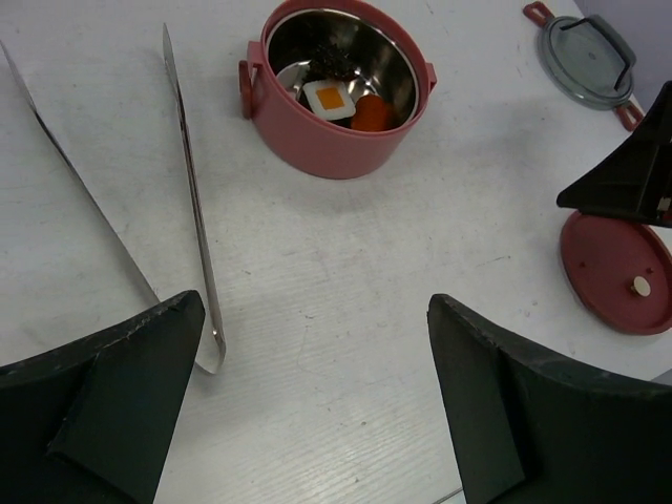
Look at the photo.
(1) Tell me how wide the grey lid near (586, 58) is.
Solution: 99 mm
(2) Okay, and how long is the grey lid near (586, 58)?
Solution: 142 mm
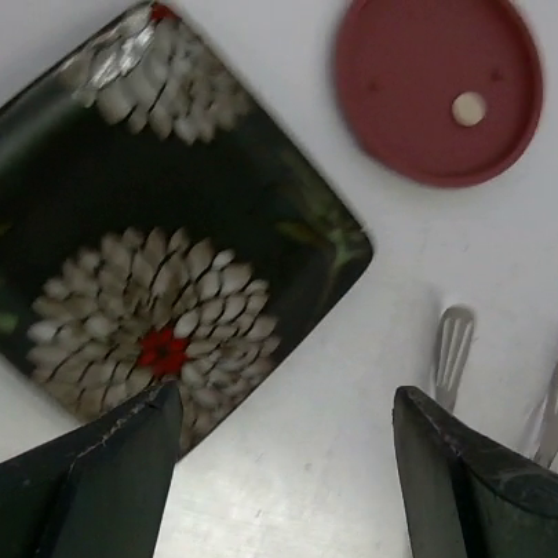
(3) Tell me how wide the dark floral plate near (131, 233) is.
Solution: 194 mm
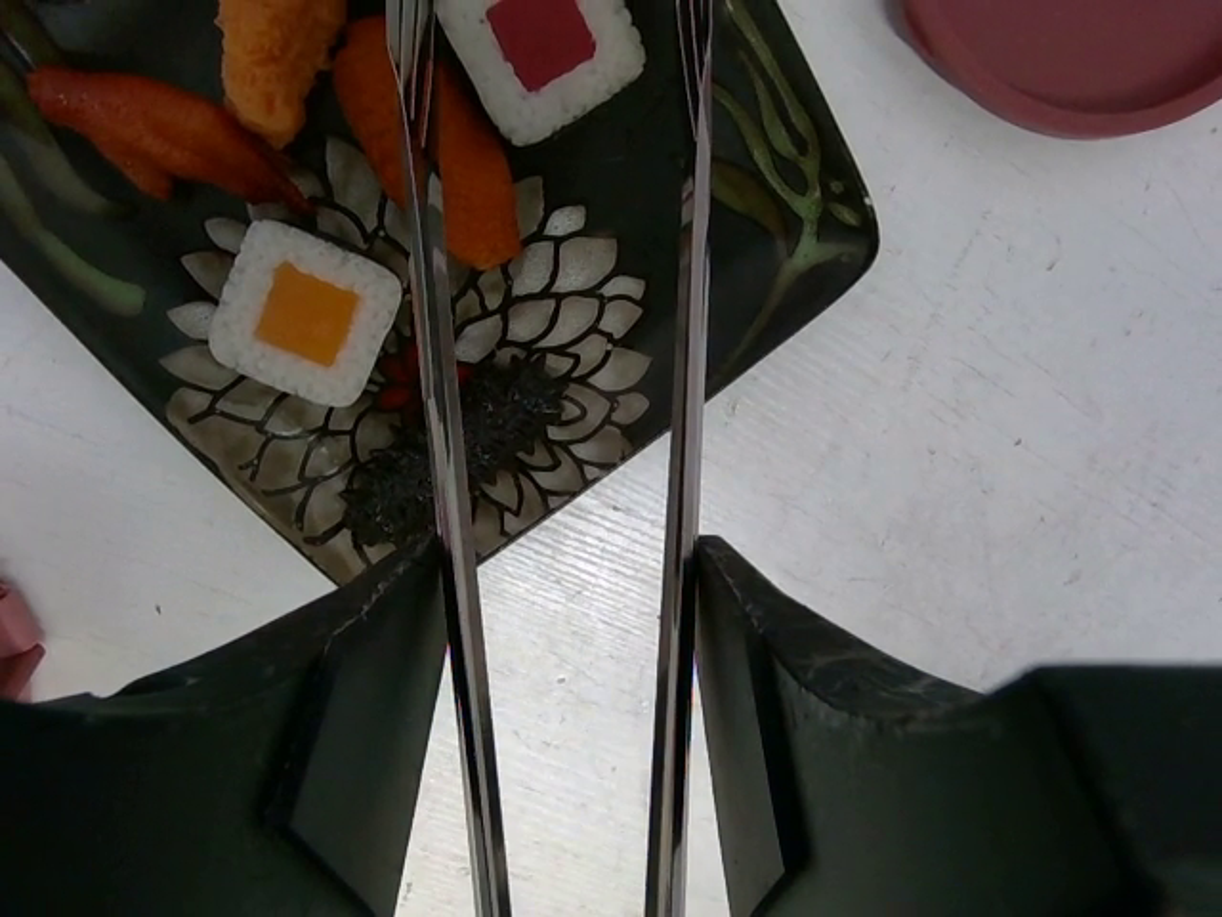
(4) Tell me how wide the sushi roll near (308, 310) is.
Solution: 40 mm
